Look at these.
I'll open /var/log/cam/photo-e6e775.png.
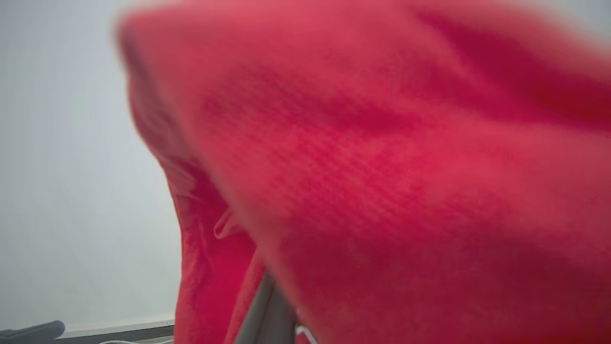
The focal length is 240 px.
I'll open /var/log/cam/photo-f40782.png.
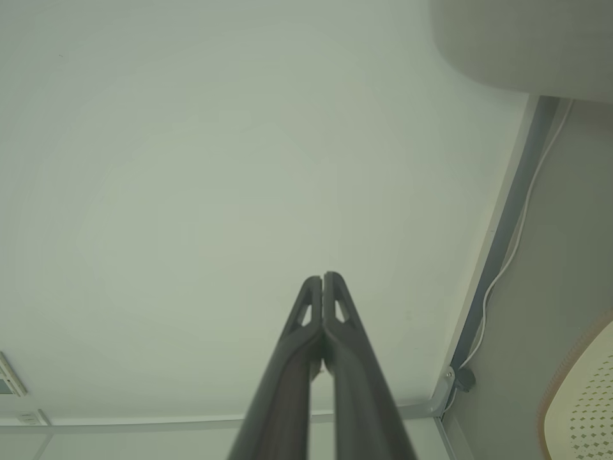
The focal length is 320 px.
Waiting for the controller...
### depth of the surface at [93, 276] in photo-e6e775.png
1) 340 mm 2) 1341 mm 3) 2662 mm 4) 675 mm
4

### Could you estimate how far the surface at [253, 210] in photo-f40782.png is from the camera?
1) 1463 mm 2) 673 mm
2

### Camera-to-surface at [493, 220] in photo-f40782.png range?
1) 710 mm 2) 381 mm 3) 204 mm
1

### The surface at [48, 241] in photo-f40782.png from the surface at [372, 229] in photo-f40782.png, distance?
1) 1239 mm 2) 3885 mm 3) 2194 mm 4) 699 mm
4

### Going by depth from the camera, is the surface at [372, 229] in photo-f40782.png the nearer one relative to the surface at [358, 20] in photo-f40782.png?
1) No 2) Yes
1

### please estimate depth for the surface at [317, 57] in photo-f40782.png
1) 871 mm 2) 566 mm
2

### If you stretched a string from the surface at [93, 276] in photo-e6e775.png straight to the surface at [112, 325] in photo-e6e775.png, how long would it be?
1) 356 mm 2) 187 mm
2

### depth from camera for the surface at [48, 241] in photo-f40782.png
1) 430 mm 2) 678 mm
2

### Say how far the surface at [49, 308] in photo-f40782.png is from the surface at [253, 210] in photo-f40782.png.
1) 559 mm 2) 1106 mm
1

